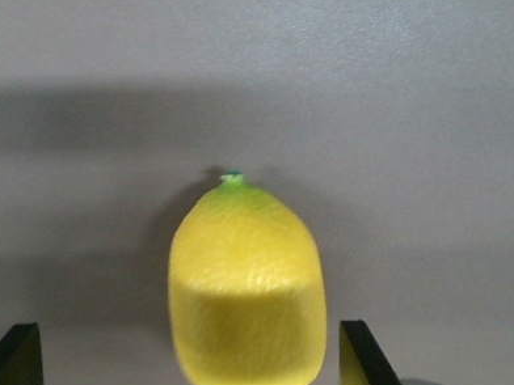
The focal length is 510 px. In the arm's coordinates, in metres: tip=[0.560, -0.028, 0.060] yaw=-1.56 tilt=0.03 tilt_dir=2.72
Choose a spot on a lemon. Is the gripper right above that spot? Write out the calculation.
Lemon: pixel (245, 280)
Where the gripper would land: (193, 312)
Error right in the picture ≈ 0.018 m
Error up in the picture ≈ 0.012 m
Picture right, in the arm's axes = (cos(yaw), sin(yaw)) = (cos(-1.56), sin(-1.56)) = (0.011, -1.000)
Picture up, in the arm's axes = (-sin(yaw), cos(yaw)) = (1.000, 0.011)
Move = error right * picture right + error up * picture up = 0.018 * (0.011, -1.000) + 0.012 * (1.000, 0.011) = (0.012, -0.018) m
Goal = tip + move = (0.560, -0.028) + (0.012, -0.018) = (0.572, -0.046) m
Distance to move = sqrt(0.012^2 + (-0.018)^2) = 0.022 m
Lined up (within 0.02 m)? 0.022 >= 0.02, so no
